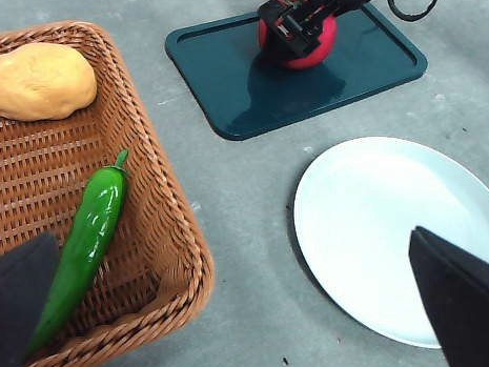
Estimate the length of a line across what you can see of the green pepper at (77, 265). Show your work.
Real size ≈ 14.2 cm
Opposite edges: (50, 337), (122, 151)
Size in pixels = √((122 - 50)² + (337 - 151)²) = 199 px
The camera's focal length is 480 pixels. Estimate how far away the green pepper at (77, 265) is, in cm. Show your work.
Distance from the camera = focal length × real size / size in pixels = 480 × 14.2 / 199 = 34.3 cm
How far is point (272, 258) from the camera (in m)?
0.385
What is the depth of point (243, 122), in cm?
46.6
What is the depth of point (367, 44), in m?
0.566
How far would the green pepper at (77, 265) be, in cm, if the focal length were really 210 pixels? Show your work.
Distance from the camera = focal length × real size / size in pixels = 210 × 14.2 / 199 = 15.0 cm
